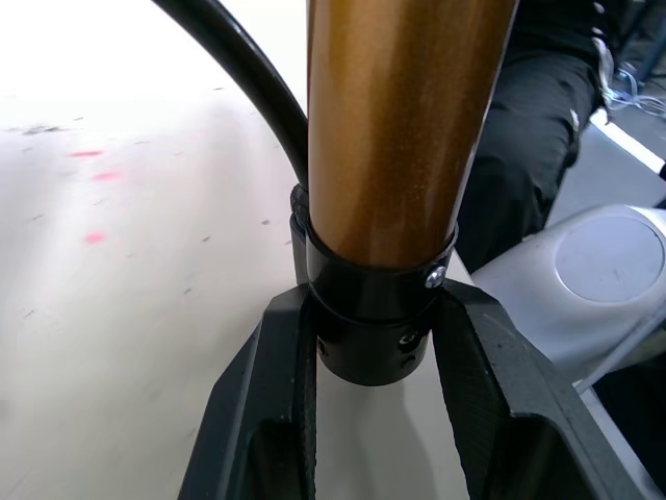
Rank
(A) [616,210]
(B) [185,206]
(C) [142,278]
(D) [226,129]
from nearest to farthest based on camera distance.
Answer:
(C) [142,278] → (B) [185,206] → (D) [226,129] → (A) [616,210]

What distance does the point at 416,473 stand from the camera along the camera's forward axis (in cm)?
8.4

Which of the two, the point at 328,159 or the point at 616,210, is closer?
the point at 328,159

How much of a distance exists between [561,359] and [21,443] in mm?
265

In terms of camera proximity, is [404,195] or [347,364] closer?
[404,195]

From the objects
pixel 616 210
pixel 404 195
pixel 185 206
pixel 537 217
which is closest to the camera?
pixel 404 195

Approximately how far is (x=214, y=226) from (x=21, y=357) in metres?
0.062

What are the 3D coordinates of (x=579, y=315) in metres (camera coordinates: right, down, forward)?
(0.148, 0.038, 0.241)

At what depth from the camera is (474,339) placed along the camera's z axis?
6.9 centimetres

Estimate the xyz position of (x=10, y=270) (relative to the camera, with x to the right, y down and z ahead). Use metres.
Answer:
(-0.093, 0.005, 0.115)

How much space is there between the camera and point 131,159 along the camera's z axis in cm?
15.6

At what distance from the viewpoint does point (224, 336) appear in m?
0.103

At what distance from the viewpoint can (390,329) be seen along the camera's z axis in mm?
83

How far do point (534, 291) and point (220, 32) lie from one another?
9.89 inches

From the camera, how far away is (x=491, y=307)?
0.076 meters

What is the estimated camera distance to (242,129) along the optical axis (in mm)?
176

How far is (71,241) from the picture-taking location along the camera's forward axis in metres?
0.124

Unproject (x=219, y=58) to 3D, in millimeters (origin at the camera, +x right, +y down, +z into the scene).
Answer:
(-20, -33, 69)

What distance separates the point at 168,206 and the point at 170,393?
0.070 metres

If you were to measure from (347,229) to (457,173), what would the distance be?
0.066ft

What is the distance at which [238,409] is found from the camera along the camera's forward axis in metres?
0.061

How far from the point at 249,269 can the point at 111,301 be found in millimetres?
38

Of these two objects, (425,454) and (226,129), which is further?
(226,129)
